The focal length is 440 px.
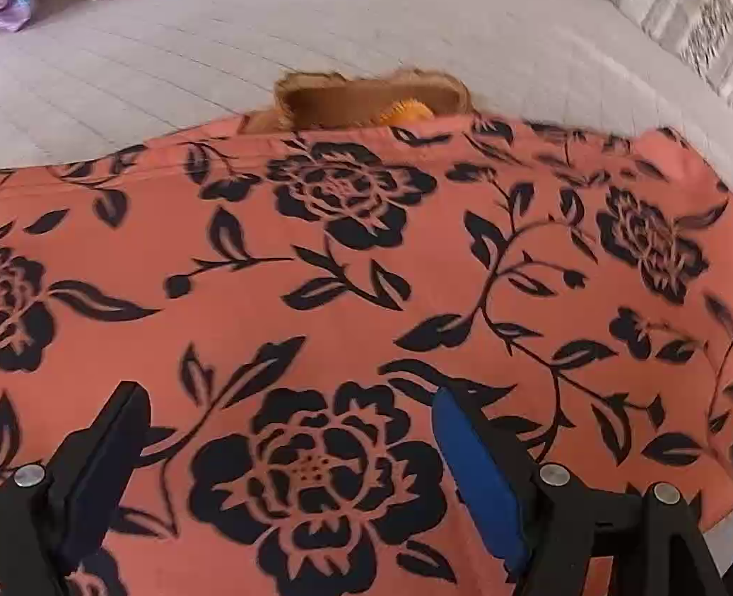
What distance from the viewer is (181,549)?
0.322ft

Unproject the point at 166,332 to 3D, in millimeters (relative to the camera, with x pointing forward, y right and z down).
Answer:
(135, -66, 12)

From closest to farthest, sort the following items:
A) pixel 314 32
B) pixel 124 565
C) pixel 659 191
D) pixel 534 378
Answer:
pixel 124 565 < pixel 534 378 < pixel 659 191 < pixel 314 32

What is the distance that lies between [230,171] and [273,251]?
0.052 meters

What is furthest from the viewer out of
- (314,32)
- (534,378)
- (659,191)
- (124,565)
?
(314,32)

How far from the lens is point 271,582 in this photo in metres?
0.097

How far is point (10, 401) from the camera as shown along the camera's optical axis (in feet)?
0.360

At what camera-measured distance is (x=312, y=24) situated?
0.323 m

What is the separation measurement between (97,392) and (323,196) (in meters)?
0.117

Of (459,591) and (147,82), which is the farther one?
(147,82)

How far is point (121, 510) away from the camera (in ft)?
0.330

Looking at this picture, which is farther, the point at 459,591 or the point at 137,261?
the point at 137,261

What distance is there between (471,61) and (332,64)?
0.118m

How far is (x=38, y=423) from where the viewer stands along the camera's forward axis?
10.9 cm

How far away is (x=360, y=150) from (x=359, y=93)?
50mm

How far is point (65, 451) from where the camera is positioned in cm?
6.9

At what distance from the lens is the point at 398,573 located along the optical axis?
104 millimetres

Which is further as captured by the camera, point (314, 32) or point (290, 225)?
point (314, 32)

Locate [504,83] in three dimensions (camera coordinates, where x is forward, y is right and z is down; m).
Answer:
(0.299, 0.113, -0.161)

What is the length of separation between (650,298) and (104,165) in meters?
0.265

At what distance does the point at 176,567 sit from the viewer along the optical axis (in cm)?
9.5

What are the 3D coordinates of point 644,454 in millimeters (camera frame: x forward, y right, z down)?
(128, 103, 57)

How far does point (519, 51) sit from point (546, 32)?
3.74 inches
